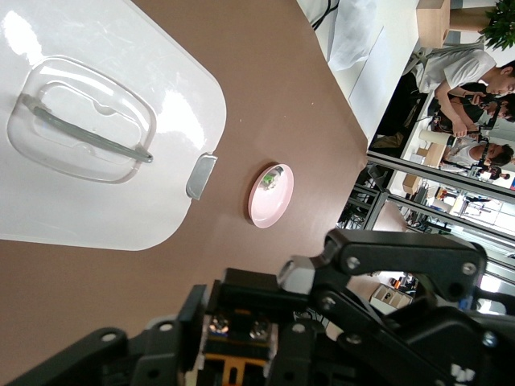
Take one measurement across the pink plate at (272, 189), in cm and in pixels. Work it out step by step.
Physical size ≈ 17.3 cm
Edges: (256, 224), (285, 165)
Size in the image = sqrt((285 - 256)^2 + (224 - 165)^2) = 66 px
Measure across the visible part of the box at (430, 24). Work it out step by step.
Physical size ≈ 13.1 cm
Edges: (418, 24), (449, 24)
Size in the image = 449 - 418 = 31 px
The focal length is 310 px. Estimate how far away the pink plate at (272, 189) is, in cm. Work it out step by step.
Depth = focal length * physical size / size in the image = 310 * 17.3 / 66 = 81.3 cm
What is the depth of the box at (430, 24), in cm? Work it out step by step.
Depth = focal length * physical size / size in the image = 310 * 13.1 / 31 = 131.0 cm
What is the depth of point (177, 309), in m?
0.71
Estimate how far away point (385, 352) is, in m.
0.10
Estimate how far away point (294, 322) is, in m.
0.12
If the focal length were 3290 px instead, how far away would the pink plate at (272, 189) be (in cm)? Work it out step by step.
Depth = focal length * physical size / size in the image = 3290 * 17.3 / 66 = 862.4 cm
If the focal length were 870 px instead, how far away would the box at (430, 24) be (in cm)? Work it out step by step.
Depth = focal length * physical size / size in the image = 870 * 13.1 / 31 = 367.6 cm
